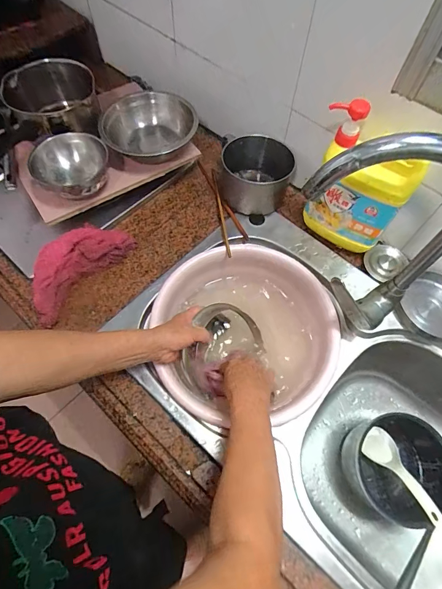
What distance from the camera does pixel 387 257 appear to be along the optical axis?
0.66 m

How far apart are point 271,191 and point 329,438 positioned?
50.8 cm

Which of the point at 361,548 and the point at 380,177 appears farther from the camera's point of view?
the point at 361,548

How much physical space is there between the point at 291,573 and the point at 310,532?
5.3 centimetres

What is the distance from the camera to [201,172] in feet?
2.52

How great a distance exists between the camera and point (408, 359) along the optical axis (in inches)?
26.02

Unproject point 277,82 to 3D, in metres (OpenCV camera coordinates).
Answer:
(0.157, -0.587, 0.960)

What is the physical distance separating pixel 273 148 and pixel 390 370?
508 millimetres

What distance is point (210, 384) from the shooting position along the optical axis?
0.60 m

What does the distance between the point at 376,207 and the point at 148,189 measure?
420mm

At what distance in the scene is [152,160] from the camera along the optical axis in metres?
0.68

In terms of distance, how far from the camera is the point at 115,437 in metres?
1.24

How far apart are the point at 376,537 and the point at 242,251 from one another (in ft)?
1.90

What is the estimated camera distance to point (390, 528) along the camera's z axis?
644mm

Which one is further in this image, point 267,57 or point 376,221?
point 267,57

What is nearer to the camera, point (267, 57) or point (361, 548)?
point (361, 548)

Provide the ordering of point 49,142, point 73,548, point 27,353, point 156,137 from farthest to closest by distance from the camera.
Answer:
1. point 156,137
2. point 49,142
3. point 27,353
4. point 73,548

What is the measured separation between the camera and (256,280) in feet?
2.31

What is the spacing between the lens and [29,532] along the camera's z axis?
0.723ft

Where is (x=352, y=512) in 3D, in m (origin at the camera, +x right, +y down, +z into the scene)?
(0.247, 0.412, 0.654)

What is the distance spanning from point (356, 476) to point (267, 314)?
328mm

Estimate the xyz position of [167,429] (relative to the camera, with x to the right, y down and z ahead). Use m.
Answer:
(-0.080, 0.203, 0.521)

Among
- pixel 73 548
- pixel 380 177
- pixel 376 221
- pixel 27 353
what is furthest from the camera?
pixel 376 221
